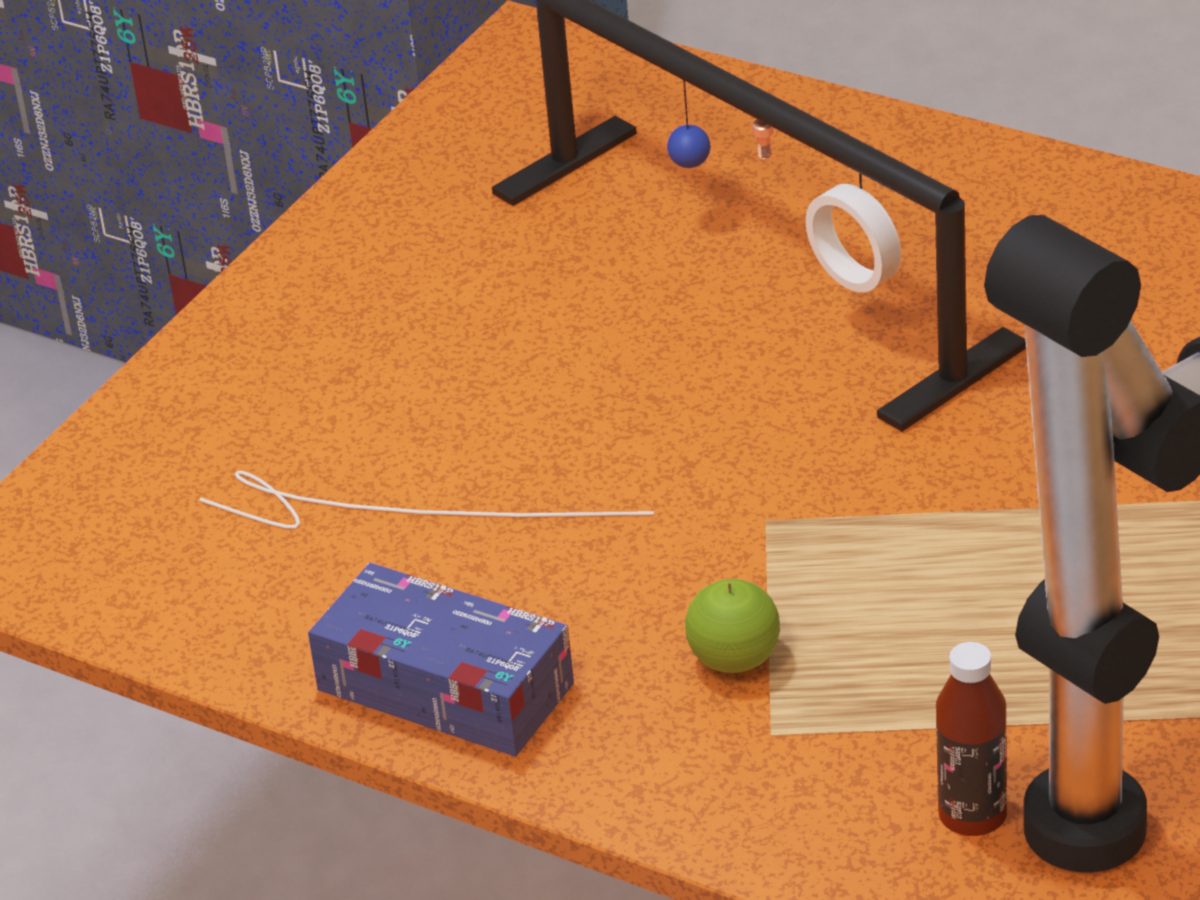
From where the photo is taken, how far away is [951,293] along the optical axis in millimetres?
3141

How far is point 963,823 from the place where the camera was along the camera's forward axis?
9.132ft

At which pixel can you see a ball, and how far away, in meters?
[688,146], 3.332 meters

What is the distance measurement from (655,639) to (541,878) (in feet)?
3.377

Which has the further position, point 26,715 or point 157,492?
point 26,715

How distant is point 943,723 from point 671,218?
0.846 m

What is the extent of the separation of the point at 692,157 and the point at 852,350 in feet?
0.773

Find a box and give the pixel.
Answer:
(442,658)

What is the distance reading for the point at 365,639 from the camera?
291.9 cm

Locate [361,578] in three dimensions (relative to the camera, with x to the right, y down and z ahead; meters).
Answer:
(-0.192, 0.104, 2.977)

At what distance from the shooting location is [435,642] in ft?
9.547

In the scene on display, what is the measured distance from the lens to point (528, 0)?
4.321 metres

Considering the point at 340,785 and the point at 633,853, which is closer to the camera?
the point at 633,853

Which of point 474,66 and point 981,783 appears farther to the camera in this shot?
point 474,66

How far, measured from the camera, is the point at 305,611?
3.048 meters

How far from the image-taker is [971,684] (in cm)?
271.0

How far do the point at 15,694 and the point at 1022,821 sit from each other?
176.8 cm

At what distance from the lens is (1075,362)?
8.035ft

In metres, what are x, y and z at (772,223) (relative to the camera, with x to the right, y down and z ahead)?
(0.160, -0.210, 3.425)
